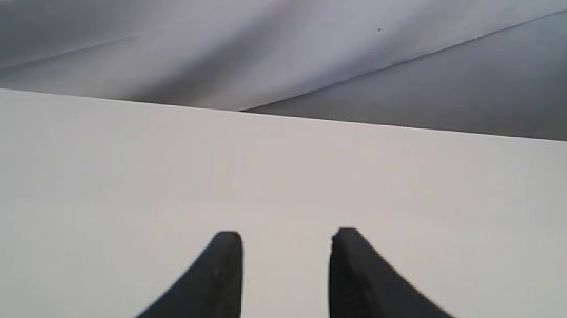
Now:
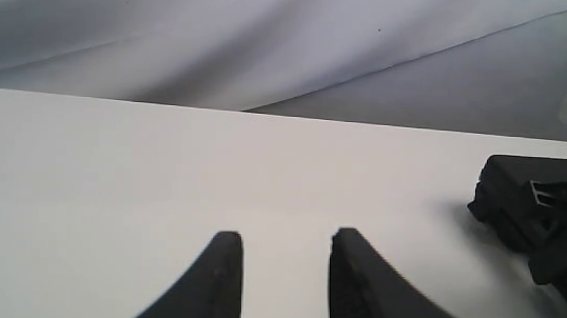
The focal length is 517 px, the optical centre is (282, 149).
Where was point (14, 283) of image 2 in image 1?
[15, 284]
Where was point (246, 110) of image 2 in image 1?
[245, 109]
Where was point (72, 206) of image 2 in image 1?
[72, 207]
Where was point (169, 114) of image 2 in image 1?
[169, 114]
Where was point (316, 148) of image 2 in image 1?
[316, 148]
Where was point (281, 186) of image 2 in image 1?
[282, 186]
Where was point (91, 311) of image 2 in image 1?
[92, 311]
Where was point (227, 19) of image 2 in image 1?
[226, 19]
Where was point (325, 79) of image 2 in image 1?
[324, 79]
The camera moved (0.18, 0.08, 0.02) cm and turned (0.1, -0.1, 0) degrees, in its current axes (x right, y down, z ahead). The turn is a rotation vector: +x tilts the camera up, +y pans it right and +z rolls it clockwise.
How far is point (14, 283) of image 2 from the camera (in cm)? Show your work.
Match in image 1: (15, 284)
Lens distortion: small
Without the rotation = (15, 284) rotated by (-0.1, 0.1, 0) degrees = (16, 285)
Shift in x = 16 - 14 = 2 px, too small to triangulate
Depth by eye ~ 39.5 cm
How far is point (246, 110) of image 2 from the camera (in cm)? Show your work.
Match in image 1: (245, 109)
Lens distortion: small
Without the rotation = (245, 109) rotated by (-0.1, 0.1, 0) degrees = (246, 110)
Shift in x = 246 - 246 = 0 px, too small to triangulate
Depth by eye ~ 101.4 cm
